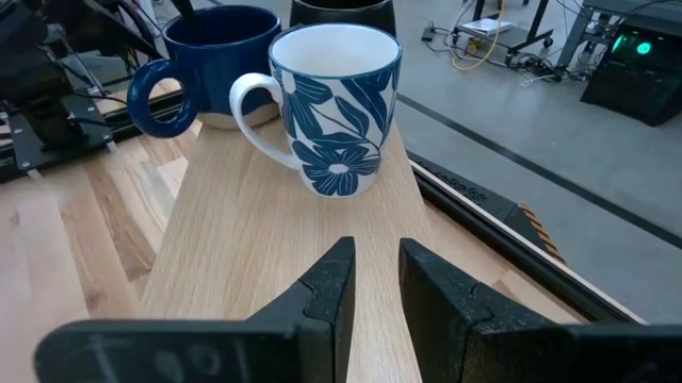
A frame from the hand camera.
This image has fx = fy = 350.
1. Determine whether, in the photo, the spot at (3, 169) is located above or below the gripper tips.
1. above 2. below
1
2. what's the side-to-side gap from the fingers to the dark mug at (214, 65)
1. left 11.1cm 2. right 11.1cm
1
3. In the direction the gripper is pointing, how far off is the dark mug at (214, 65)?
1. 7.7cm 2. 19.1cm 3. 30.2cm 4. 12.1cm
2
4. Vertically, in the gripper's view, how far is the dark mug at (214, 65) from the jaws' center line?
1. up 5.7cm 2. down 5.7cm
1
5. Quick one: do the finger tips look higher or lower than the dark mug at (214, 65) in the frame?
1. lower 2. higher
1
